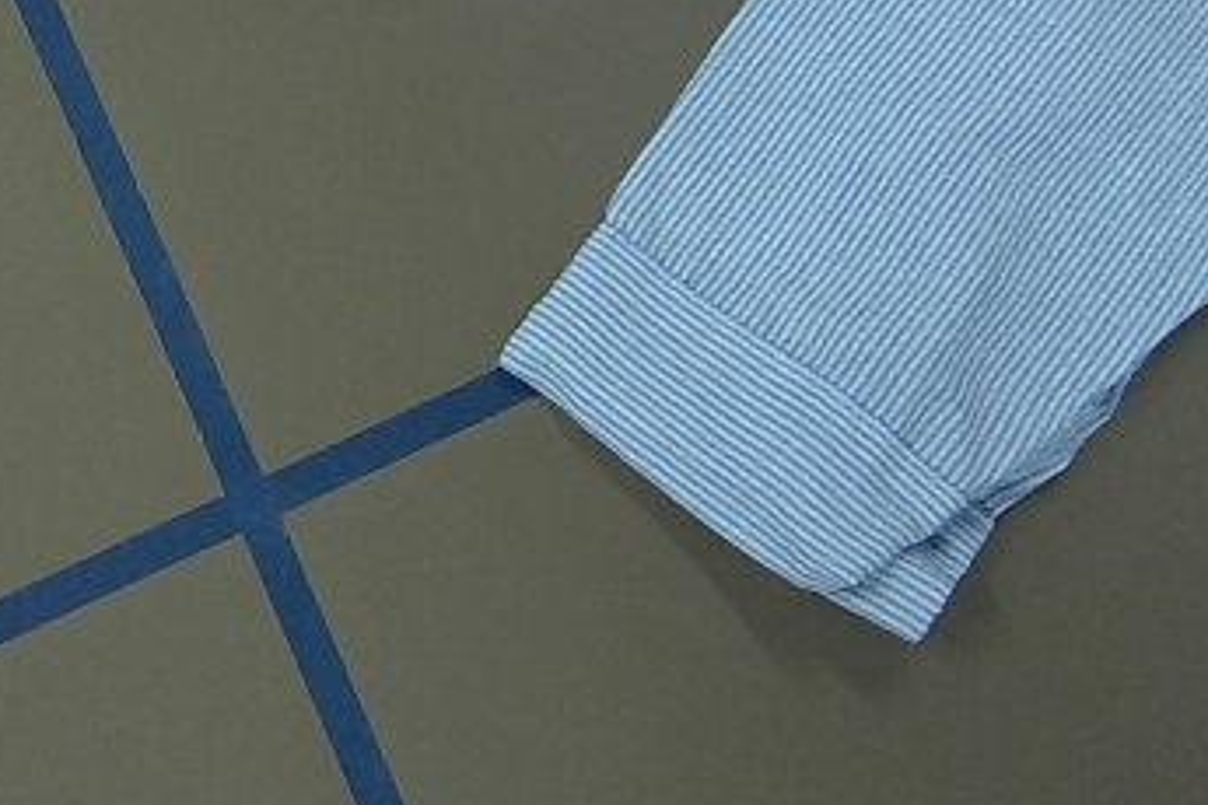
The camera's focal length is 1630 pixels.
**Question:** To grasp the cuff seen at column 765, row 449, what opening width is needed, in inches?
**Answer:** Looks like 1.7 in.

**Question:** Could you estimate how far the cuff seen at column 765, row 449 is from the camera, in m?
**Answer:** Roughly 0.381 m from the viewpoint.

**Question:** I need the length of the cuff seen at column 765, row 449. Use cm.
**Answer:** Estimated 11.4 cm.

